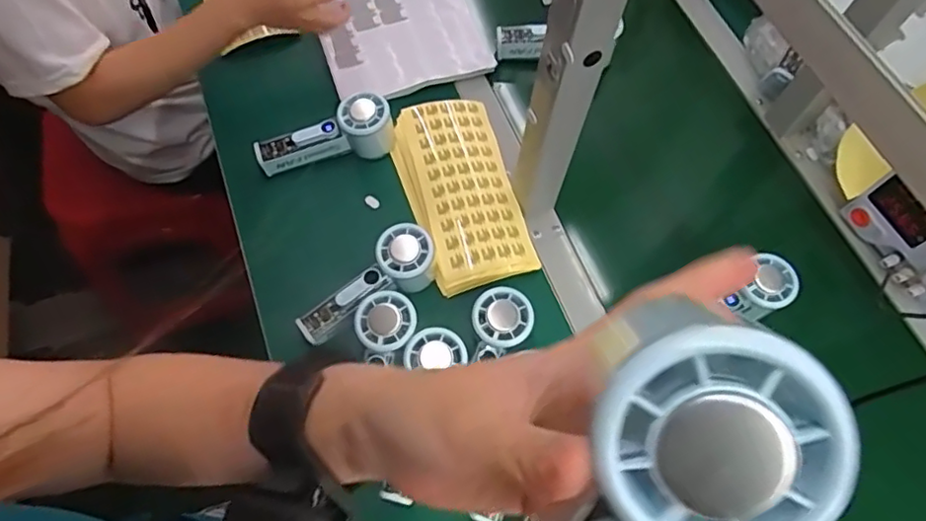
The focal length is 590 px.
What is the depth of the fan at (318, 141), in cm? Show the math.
Opposite edges: (252, 145), (392, 121)
Physical span ≈ 15.7 cm
Apparent span = sqrt((392 - 252)^2 + (145 - 121)^2) = 142 px
Distance from the camera = focal length * physical span / apparent span = 590 * 15.7 / 142 = 65.2 cm
